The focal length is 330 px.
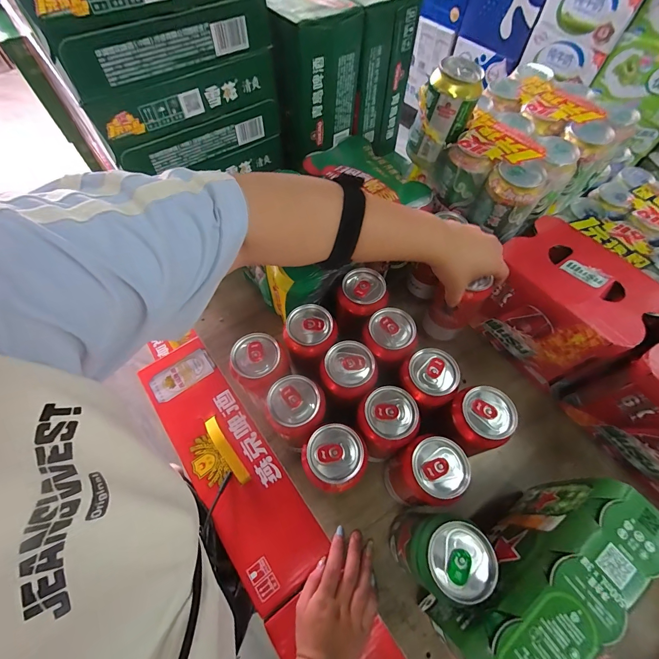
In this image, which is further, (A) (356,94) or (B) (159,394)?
(A) (356,94)

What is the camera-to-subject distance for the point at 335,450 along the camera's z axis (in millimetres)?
316

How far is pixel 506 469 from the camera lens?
457 mm

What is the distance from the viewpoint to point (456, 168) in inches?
16.91

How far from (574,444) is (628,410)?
10.0 cm

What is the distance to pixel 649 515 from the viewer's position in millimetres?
276

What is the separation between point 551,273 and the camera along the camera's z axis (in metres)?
0.416

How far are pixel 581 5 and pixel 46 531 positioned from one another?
203.2cm

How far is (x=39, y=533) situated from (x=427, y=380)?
1.026 feet

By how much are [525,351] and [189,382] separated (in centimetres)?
52.4

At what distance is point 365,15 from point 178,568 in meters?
0.717

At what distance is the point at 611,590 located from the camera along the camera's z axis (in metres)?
0.252

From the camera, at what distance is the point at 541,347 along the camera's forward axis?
17.50 inches

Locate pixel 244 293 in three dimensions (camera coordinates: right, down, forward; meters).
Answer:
(-0.148, -0.062, 0.576)

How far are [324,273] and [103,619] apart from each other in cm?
33.3

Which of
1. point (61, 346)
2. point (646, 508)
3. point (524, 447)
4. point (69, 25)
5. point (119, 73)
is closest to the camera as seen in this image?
point (61, 346)

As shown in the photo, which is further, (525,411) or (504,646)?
(525,411)

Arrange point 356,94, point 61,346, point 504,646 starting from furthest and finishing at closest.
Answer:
point 356,94
point 504,646
point 61,346

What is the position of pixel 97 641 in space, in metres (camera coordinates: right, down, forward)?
(-0.116, 0.156, 0.165)

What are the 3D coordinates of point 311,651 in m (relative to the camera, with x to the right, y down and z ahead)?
(-0.019, 0.355, 0.364)

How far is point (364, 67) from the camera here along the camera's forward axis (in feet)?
1.853

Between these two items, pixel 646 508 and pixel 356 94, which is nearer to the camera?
pixel 646 508

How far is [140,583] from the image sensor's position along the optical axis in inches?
7.59
